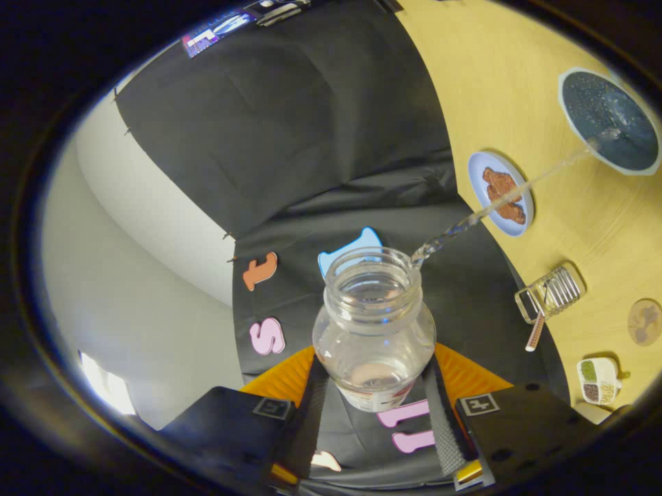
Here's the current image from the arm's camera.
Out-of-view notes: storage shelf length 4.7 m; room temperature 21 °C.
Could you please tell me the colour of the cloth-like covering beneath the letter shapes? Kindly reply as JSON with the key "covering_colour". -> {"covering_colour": "black"}
Determine whether the blue plate @ (476, 171) is located at a distance greater than 30 in from the camera. (yes/no) -> No.
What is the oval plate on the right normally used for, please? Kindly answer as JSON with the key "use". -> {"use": "holding or serving food"}
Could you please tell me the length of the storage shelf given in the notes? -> The storage shelf is noted as 4.7 m long.
If you measured straight from pixel (325, 182) to the thin stream @ (504, 197) with a ruler, what would you get? A rough figure will do. -> 38 in.
how about pixel (538, 183), is it farther than 20 in from the camera
(yes/no) -> No.
Say which is nearer to the lens: the thin stream @ (504, 197) or pixel (374, 360). -> Pixel (374, 360).
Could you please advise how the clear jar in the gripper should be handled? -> Hold it upright with a gentle but secure grip, as it may be breakable and could spill.
